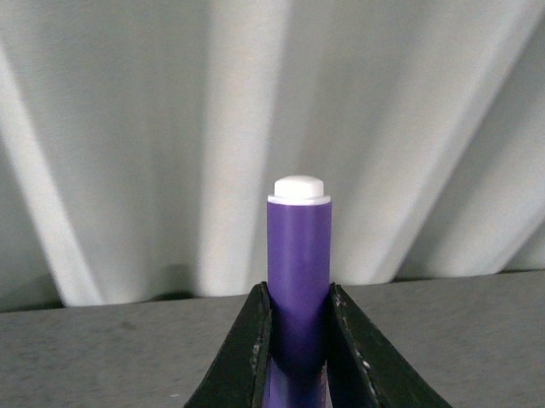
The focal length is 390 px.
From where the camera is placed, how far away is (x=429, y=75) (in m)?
0.309

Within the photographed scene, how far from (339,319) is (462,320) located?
0.421 meters

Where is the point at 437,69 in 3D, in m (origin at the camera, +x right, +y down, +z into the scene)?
(0.124, -0.102, 0.304)

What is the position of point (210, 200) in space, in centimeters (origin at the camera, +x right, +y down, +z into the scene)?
(-5.3, -0.3, 33.7)

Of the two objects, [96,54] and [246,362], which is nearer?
[246,362]

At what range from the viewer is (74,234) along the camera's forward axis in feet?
1.007

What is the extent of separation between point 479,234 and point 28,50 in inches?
18.26

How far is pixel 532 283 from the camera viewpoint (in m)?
0.497

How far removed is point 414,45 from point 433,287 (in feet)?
0.948

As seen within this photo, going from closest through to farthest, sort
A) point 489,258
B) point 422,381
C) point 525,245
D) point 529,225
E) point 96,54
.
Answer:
point 422,381 → point 96,54 → point 529,225 → point 489,258 → point 525,245

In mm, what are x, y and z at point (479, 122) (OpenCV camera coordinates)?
(171, -67, 332)

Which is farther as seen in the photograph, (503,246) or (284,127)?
(503,246)

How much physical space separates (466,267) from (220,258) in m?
0.318

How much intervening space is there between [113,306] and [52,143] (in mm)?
206

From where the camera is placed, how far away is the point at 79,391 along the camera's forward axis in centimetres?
32.8

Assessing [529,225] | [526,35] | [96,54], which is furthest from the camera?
[529,225]

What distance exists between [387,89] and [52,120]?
25.2 cm

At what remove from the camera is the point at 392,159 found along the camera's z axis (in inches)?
14.28

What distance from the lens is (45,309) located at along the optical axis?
1.322 feet

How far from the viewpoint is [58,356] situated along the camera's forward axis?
13.76 inches

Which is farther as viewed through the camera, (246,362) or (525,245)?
(525,245)

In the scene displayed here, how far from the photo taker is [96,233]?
0.321 metres

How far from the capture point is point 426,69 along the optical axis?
0.308 m
